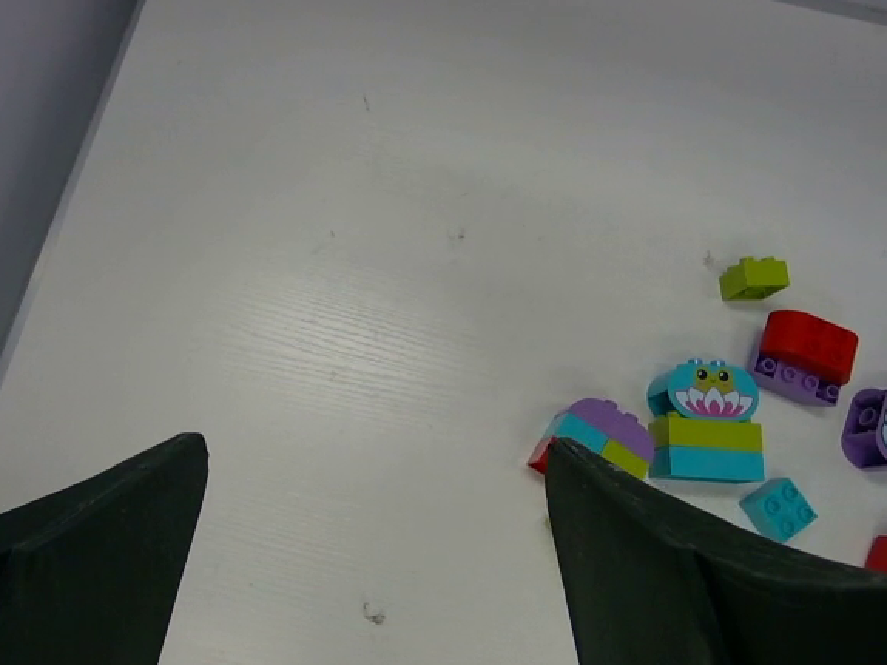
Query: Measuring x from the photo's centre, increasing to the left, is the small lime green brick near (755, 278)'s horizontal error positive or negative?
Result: negative
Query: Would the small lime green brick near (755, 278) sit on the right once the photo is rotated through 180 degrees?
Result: no
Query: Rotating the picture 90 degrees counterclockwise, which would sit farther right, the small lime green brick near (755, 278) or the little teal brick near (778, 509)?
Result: the little teal brick
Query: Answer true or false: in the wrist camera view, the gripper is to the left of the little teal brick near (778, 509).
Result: true
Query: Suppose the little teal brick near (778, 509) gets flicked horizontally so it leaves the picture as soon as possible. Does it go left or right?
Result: right
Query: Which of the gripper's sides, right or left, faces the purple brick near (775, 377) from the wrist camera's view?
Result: right
